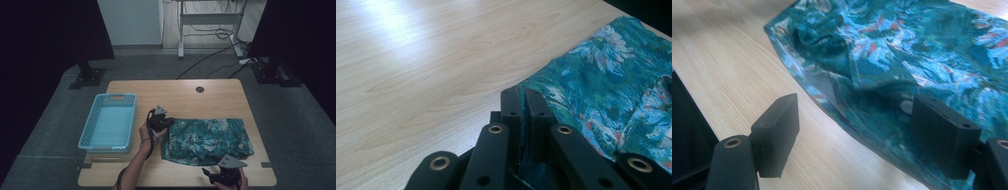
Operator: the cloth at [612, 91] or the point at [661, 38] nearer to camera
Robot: The cloth at [612, 91]
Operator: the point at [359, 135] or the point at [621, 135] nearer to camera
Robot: The point at [359, 135]
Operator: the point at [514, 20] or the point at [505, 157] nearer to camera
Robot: The point at [505, 157]
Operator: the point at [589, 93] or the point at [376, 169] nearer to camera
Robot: The point at [376, 169]
